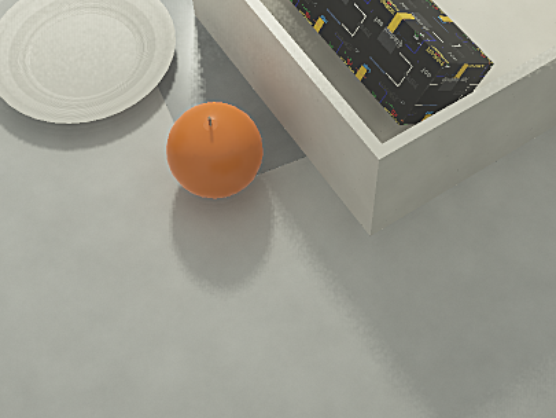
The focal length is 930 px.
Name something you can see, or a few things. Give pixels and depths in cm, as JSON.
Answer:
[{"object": "plate", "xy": [80, 48], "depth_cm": 90.1}, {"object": "box", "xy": [375, 17], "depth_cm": 79.9}]

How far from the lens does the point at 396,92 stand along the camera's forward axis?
792 millimetres

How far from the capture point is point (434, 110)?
2.656ft

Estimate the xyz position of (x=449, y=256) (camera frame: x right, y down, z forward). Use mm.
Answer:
(144, 40, 783)

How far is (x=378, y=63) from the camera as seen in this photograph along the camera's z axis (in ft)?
2.633

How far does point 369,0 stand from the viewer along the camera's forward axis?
0.802 meters

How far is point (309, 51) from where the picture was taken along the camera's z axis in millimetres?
892

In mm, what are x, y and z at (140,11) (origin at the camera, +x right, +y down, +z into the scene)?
(-135, -194, 913)

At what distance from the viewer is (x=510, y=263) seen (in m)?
0.778

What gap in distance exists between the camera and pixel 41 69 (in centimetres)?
89.0

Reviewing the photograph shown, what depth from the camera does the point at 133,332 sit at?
75.8 cm
